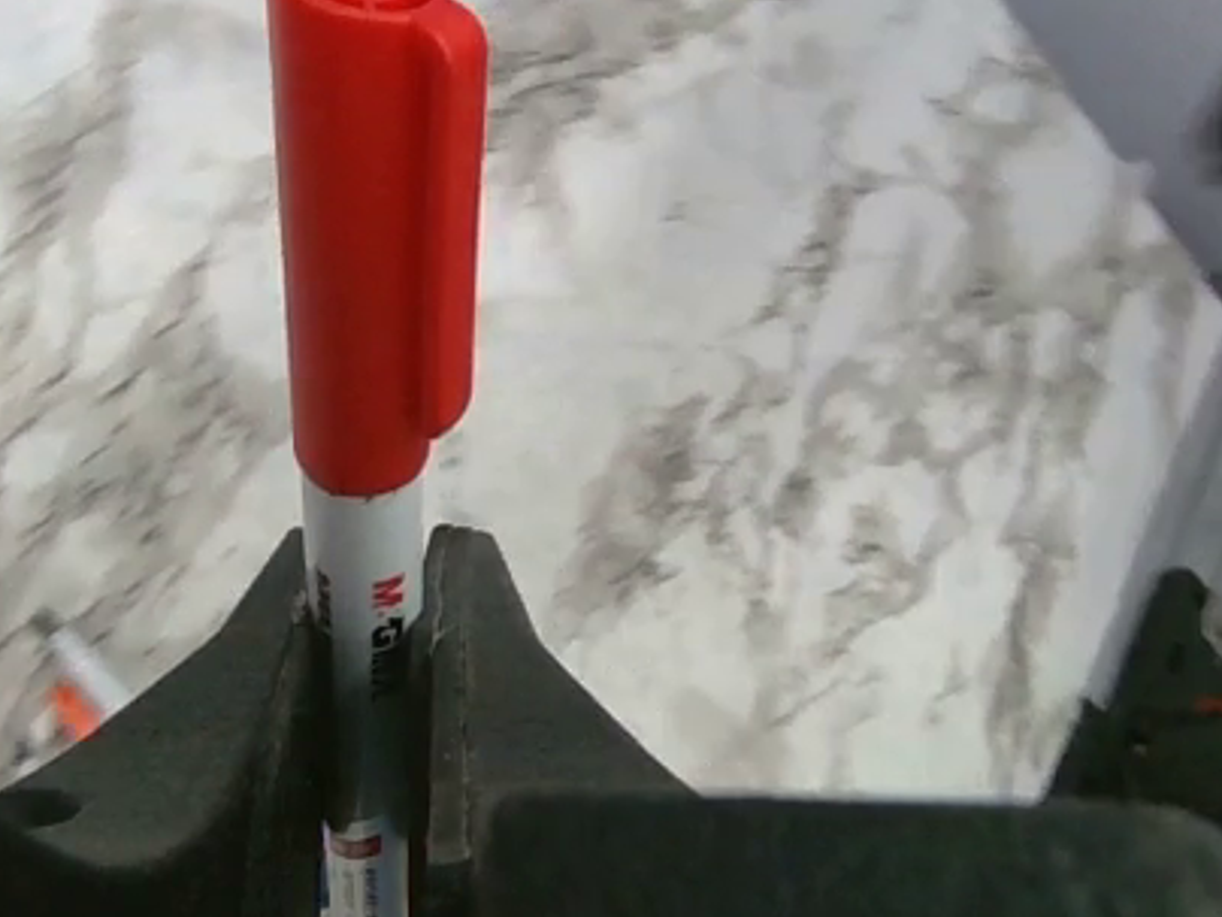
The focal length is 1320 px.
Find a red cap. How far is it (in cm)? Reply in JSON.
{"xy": [379, 52], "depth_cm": 7.7}
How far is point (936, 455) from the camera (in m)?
0.507
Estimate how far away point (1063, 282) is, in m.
0.579
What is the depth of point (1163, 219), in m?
0.681
